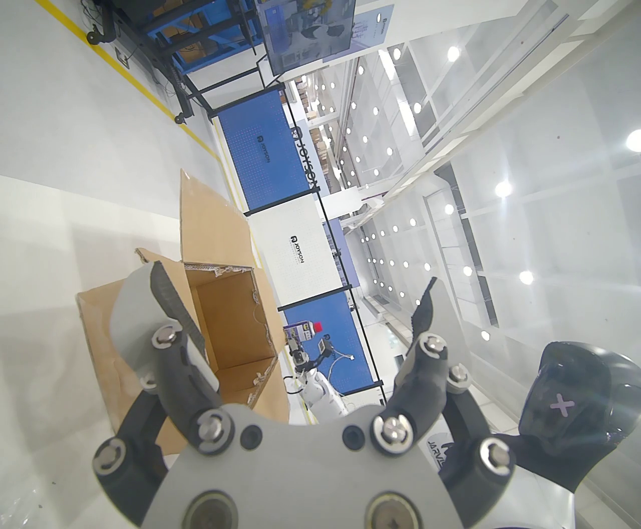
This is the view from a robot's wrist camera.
### For this image, is the camera closer to pixel (365, 20) or not, when compared with pixel (110, 56)?
nope

### how much further back is pixel (335, 256) compared to pixel (224, 20)
Measure in metres.
around 1.42 metres

### How far away from the viewer does pixel (532, 248) sit (metres)?
around 3.81 metres

### From this vantage point, how far off is pixel (523, 215) (metres)?
around 3.82 metres

